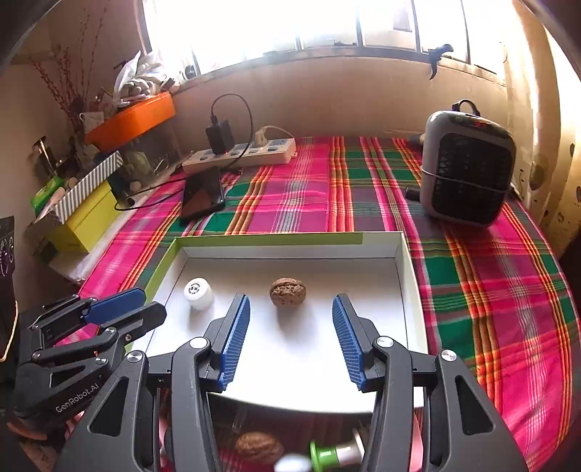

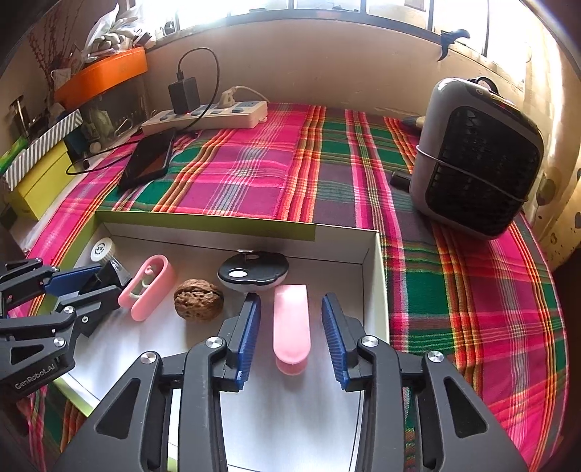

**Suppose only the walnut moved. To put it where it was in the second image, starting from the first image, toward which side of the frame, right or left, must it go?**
Left.

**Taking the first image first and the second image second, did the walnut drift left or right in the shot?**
Left.

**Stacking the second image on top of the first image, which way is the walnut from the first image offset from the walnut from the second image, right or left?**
Right.

